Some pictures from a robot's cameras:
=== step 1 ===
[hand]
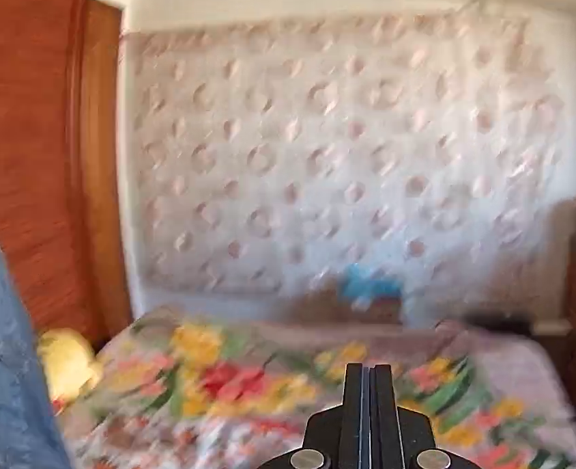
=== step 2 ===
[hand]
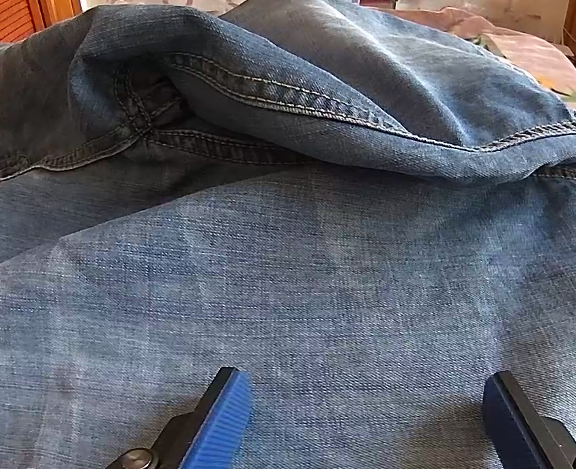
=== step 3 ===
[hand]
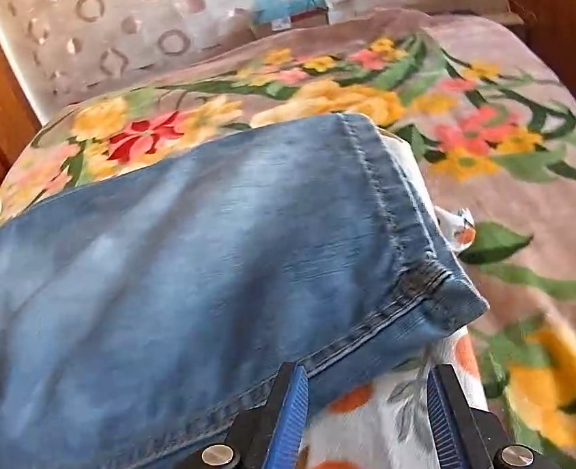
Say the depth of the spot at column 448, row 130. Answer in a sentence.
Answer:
Relative to the camera, the spot at column 448, row 130 sits at a depth of 2.4 ft.
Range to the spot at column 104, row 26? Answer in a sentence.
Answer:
Relative to the camera, the spot at column 104, row 26 sits at a depth of 6.0 ft.
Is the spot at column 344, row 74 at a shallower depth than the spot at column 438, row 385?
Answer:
No
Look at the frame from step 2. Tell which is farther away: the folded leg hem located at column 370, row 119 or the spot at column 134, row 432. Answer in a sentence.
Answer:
Depth comparison of the folded leg hem located at column 370, row 119 and the spot at column 134, row 432: the farther is the folded leg hem located at column 370, row 119.
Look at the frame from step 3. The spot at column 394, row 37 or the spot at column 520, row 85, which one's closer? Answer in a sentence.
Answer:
Between the spot at column 520, row 85 and the spot at column 394, row 37, the one that comes first in depth is the spot at column 520, row 85.
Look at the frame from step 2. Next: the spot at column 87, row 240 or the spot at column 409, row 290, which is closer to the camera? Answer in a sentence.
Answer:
When the spot at column 87, row 240 and the spot at column 409, row 290 are compared by distance to the camera, the closer is the spot at column 409, row 290.
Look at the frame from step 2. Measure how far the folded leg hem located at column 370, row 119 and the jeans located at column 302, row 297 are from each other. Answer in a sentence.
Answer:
Taking depth into account, the folded leg hem located at column 370, row 119 and the jeans located at column 302, row 297 are 0.2 ft apart.
